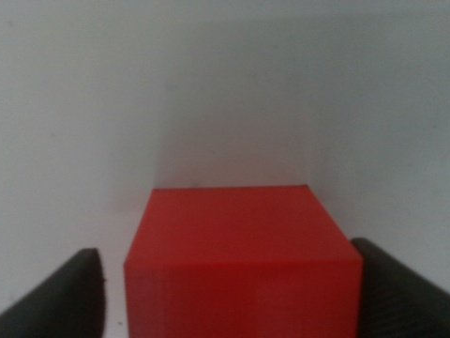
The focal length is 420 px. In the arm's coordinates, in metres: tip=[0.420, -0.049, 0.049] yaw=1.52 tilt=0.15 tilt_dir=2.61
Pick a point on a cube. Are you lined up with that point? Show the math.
Cube: pixel (241, 258)
Where the gripper would land: (226, 280)
Offset right in the picture ≈ 0.002 m
Offset up in the picture ≈ 0.017 m
Picture right, in the arm's axes = (cos(yaw), sin(yaw)) = (cos(1.52), sin(1.52)) = (0.051, 0.999)
Picture up, in the arm's axes = (-sin(yaw), cos(yaw)) = (-0.999, 0.051)
Move = offset right × picture right + offset up × picture up = 0.002 × (0.051, 0.999) + 0.017 × (-0.999, 0.051) = (-0.017, 0.003) m
Target = tip + move = (0.420, -0.049) + (-0.017, 0.003) = (0.403, -0.046) m
Distance to move = √((-0.017)² + 0.003²) = 0.017 m
Lined up (within 0.02 m)? 0.017 < 0.02, so yes
